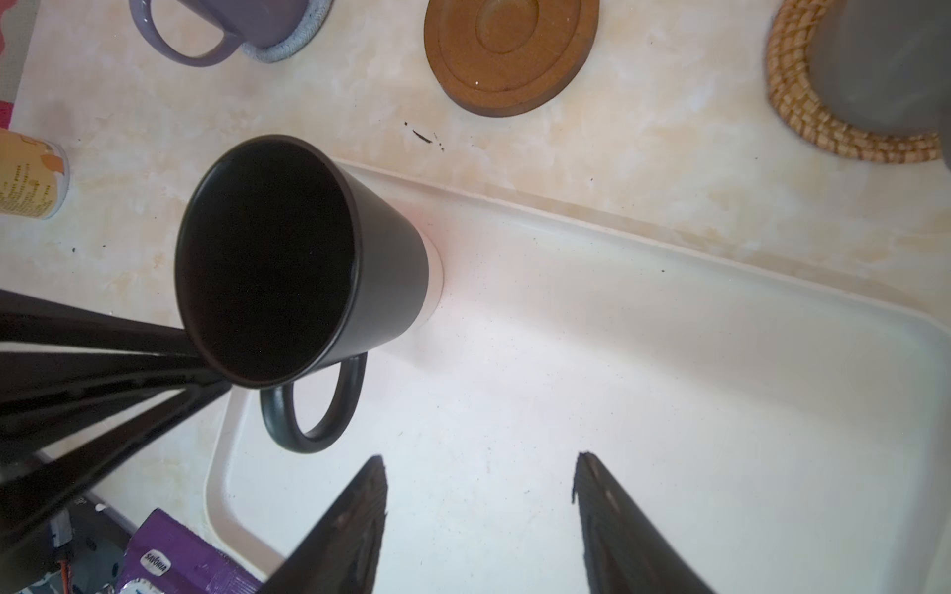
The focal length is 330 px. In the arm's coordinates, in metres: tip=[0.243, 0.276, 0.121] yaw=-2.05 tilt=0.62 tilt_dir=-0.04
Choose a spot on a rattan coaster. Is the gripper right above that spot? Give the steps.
Rattan coaster: at (837, 137)
Going straight down, the gripper lands at: (529, 391)
Error right in the picture ≈ 0.152 m
Error up in the picture ≈ 0.120 m
Picture right, in the arm's axes = (cos(yaw), sin(yaw)) = (cos(-2.05), sin(-2.05)) = (-0.461, -0.887)
Picture up, in the arm's axes = (-sin(yaw), cos(yaw)) = (0.887, -0.461)
Move = error right · picture right + error up · picture up = 0.152 · (-0.461, -0.887) + 0.120 · (0.887, -0.461) = (0.036, -0.190) m
Goal = tip + move = (0.243, 0.276) + (0.036, -0.190) = (0.279, 0.086) m
Length of the move = √(0.036² + (-0.190)²) = 0.193 m
Lined up (within 0.02 m)? 0.193 ≥ 0.02, so no
